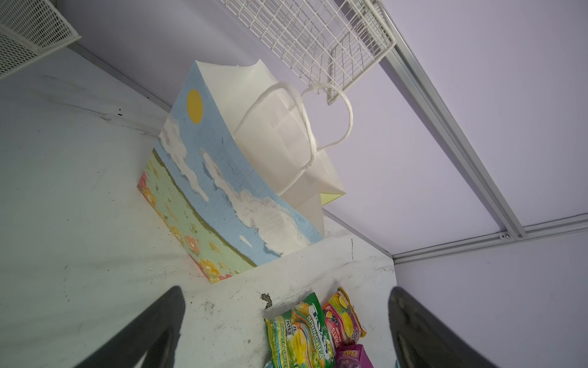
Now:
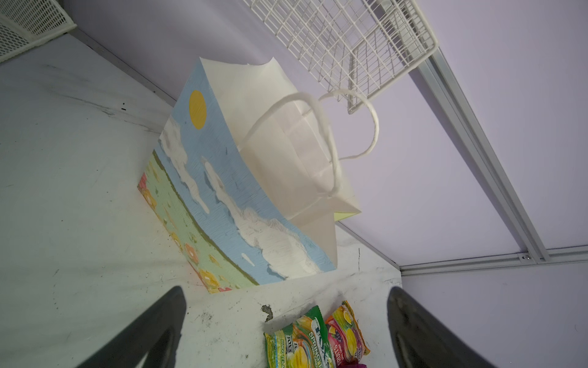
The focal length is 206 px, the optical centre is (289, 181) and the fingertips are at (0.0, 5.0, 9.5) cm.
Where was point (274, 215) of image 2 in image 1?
[267, 193]
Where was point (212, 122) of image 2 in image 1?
[209, 116]
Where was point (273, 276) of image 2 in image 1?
[270, 254]
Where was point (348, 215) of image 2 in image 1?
[335, 196]
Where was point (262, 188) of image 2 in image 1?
[255, 169]
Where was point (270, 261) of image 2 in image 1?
[265, 239]
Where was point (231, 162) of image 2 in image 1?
[227, 149]
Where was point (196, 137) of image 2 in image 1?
[195, 131]
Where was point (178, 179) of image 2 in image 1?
[178, 173]
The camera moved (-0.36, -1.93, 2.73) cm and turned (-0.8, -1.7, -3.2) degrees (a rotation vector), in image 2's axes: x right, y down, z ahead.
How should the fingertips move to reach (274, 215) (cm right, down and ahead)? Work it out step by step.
Match in image 1: (267, 193)
Lens distortion: small
Without the rotation = (267, 193) rotated by (0.8, 1.7, 3.2) degrees = (273, 189)
Parallax in y = 189 - 215 = -26 px
Pixels from centre = 189 - 181 = 8 px
Depth = (focal length * move down - pixels from centre * move ahead) / parallax = (206 * (-1.93) - 8 * 2.73) / (-26) = (-397.58 - 21.84) / (-26) = -419.42 / (-26) = 16.1 cm
Right of the camera: about -1.1 cm
Down from the camera: about 2.5 cm
From the fingertips = (right, down, depth) - fingertips = (-1.1, 2.5, 16.1) - (0.0, 5.0, 9.5) = (-1.1, -2.5, 6.6) cm
Between the fingers? no
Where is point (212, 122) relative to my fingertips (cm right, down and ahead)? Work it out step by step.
Match in image 1: (209, 116)
Lens distortion: small, but non-square pixels can throw off triangulation
Depth: about 17.0 cm
Right of the camera: about -6.3 cm
Down from the camera: about -4.6 cm
From the fingertips = (right, down, depth) - fingertips = (-6.3, -4.6, 17.0) - (0.0, 5.0, 9.5) = (-6.3, -9.6, 7.5) cm
Between the fingers? no
